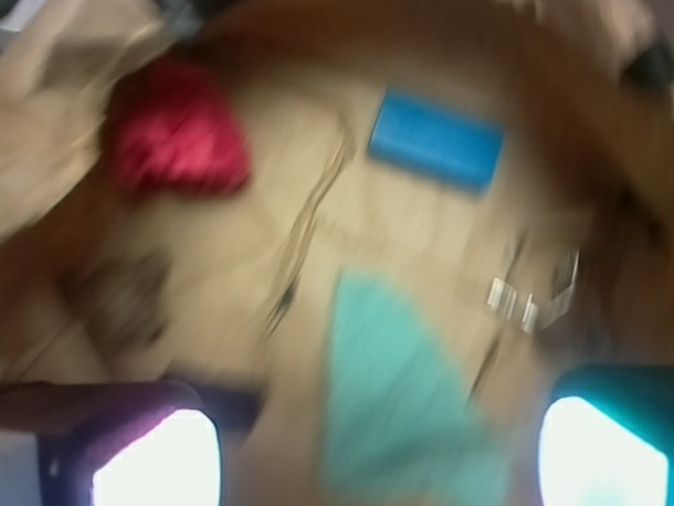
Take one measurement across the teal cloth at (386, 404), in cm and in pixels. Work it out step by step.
Physical size ≈ 7.4 cm
Opposite edges: (328, 401), (476, 410)
Size in pixels = √((476 - 328)² + (410 - 401)²) = 148 px
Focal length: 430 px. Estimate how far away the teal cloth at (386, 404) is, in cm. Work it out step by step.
Depth = focal length · physical size / size in pixels = 430 · 7.4 / 148 = 21.5 cm
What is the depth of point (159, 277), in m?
0.20
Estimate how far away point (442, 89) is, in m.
0.23
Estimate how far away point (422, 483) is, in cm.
20.5
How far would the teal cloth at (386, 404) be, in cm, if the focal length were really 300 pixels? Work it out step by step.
Depth = focal length · physical size / size in pixels = 300 · 7.4 / 148 = 15.0 cm
